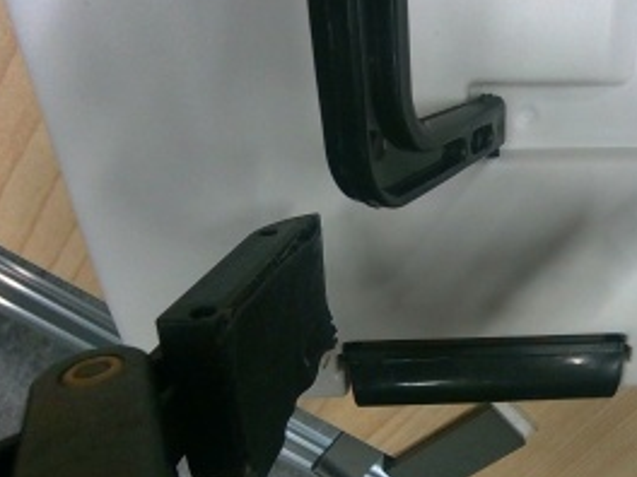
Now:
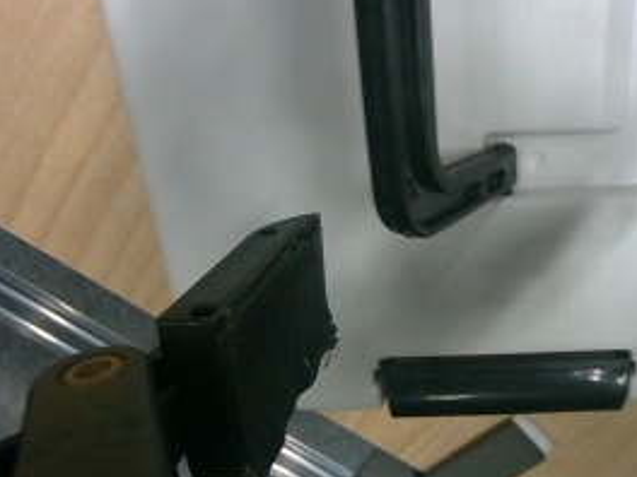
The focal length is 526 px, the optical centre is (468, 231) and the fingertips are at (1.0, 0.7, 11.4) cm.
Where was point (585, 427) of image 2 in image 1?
[568, 410]
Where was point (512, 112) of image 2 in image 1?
[501, 57]
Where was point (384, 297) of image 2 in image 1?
[346, 276]
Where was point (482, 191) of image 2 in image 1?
[464, 152]
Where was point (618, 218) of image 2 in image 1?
[621, 185]
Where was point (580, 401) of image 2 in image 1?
[569, 388]
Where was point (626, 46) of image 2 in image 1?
out of view
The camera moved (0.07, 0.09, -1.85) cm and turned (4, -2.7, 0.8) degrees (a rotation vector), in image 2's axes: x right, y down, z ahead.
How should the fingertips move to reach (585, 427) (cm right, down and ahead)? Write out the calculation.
In image 1: (568, 410)
Lens distortion: small
Without the rotation = (568, 410) rotated by (-4, 2.7, -0.8) degrees = (600, 453)
Disparity in y = 453 − 427 = 26 px
Pixels from centre = 453 − 231 = 222 px
Depth = (focal length × move down − pixels from centre × move ahead) / disparity = (526 × 0.09 − 222 × (-1.85)) / 26 = (47.34 − (-410.7)) / 26 = 458.04 / 26 = 17.6 cm
Right of the camera = (x − centre x) × depth / focal length = (585 − 468) × 17.6 / 526 = 3.9 cm
Down from the camera = (y − centre y) × depth / focal length = (427 − 231) × 17.6 / 526 = 6.6 cm
From the fingertips = (right, down, depth) − fingertips = (3.9, 6.6, 17.6) − (1.0, 0.7, 11.4) = (2.9, 5.9, 6.2) cm
Is that point where the fingertips would close? no
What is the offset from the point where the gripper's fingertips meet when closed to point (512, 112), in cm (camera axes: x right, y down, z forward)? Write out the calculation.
In image 1: (501, 57)
Lens distortion: small
Without the rotation = (501, 57) rotated by (-4, 2.7, -0.8) degrees = (523, 96)
Disparity in y = 96 − 112 = -16 px
Pixels from centre = 96 − 231 = -135 px
Depth = (focal length × move down − pixels from centre × move ahead) / disparity = (526 × 0.09 − (-135) × (-1.85)) / (-16) = (47.34 − 249.75) / (-16) = -202.41 / (-16) = 12.7 cm
Right of the camera = (x − centre x) × depth / focal length = (512 − 468) × 12.7 / 526 = 1.1 cm
Down from the camera = (y − centre y) × depth / focal length = (112 − 231) × 12.7 / 526 = -2.9 cm
From the fingertips = (right, down, depth) − fingertips = (1.1, -2.9, 12.7) − (1.0, 0.7, 11.4) = (0.1, -3.6, 1.3) cm
Is that point where the fingertips would close? no
